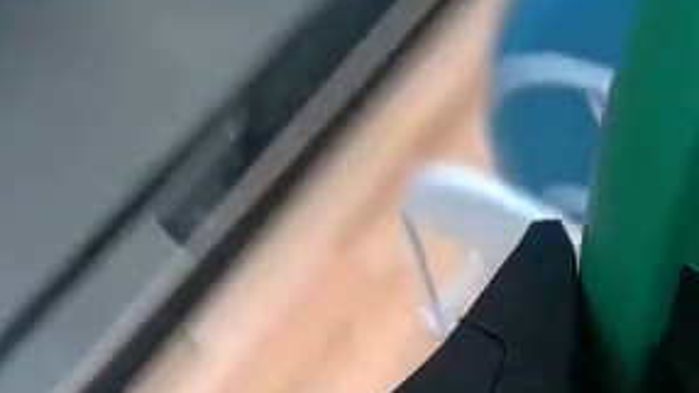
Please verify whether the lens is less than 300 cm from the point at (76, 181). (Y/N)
Y
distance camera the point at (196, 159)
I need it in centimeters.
It's about 193.8 cm away.
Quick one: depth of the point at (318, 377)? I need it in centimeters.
Around 54.1 cm.
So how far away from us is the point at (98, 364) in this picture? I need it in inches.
The point at (98, 364) sits about 23.7 in away.
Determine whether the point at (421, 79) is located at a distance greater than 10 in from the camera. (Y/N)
Y
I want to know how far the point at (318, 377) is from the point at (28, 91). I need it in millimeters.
Close to 1964 mm.
